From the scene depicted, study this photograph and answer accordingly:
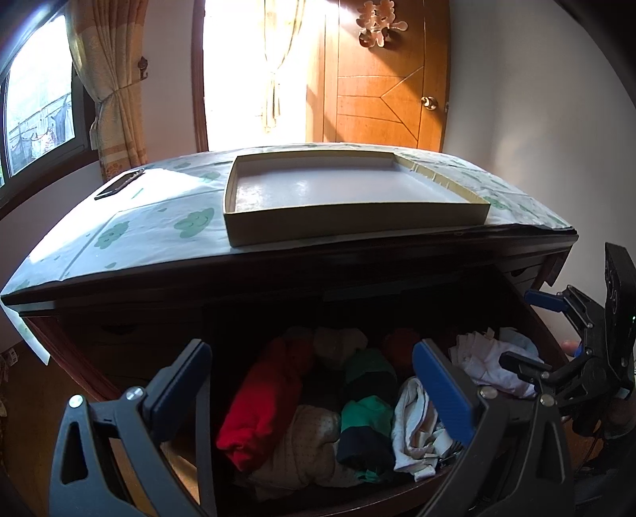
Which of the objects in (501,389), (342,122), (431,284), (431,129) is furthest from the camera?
(342,122)

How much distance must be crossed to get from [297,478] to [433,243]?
0.705 ft

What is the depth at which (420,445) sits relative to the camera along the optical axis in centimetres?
13.5

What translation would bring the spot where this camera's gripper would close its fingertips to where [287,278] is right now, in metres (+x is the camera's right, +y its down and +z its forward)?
(-0.019, -0.032, 0.057)

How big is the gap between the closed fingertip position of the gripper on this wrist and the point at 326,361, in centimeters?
10.2

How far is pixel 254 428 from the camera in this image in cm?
12.7

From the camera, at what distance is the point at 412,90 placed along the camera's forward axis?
2.788 ft

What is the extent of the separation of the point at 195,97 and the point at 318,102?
847mm

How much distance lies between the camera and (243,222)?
16.8 centimetres

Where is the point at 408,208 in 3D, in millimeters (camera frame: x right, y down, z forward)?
(79, -55, 189)

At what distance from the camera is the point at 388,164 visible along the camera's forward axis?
0.39 metres

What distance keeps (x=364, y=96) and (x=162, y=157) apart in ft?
3.58

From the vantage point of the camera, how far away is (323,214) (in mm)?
178

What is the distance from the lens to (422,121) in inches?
35.32

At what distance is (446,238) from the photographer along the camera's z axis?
202mm

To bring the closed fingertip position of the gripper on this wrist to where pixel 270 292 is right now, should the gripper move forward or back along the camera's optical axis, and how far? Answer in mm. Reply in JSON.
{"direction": "forward", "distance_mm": 63}

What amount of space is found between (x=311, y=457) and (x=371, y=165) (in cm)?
41.6

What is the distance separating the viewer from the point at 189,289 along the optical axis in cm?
17.2

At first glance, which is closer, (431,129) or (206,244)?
(206,244)

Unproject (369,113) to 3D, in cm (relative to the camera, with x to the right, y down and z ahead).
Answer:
(30.8, -87.8, 110.3)

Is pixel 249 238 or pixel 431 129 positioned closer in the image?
pixel 249 238

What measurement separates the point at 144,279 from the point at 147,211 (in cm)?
14.4

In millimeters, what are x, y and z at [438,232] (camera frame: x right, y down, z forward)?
(116, -40, 204)

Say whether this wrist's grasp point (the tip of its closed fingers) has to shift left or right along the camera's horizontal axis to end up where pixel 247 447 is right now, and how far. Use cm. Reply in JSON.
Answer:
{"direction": "left", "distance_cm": 3.8}

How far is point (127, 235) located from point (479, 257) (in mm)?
381

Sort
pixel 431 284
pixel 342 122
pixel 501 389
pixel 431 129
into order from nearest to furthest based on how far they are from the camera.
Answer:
1. pixel 501 389
2. pixel 431 284
3. pixel 431 129
4. pixel 342 122
